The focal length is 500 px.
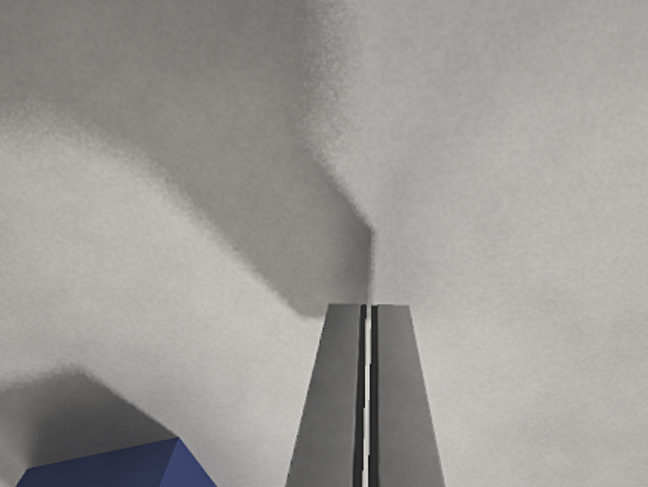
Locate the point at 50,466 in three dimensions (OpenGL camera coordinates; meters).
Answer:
(-0.061, -0.050, -0.121)

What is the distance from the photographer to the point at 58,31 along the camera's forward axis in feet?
0.23

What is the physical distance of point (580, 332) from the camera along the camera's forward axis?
88 mm

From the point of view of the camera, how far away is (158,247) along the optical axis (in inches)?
3.40

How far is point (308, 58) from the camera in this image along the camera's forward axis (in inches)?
2.63

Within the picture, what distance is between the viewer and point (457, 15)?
0.06 meters

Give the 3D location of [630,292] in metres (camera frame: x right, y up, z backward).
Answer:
(0.053, -0.008, -0.082)

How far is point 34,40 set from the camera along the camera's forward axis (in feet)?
0.23

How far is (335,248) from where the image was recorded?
8.3cm

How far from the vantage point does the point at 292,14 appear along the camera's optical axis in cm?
6.4

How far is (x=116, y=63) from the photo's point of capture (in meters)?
0.07
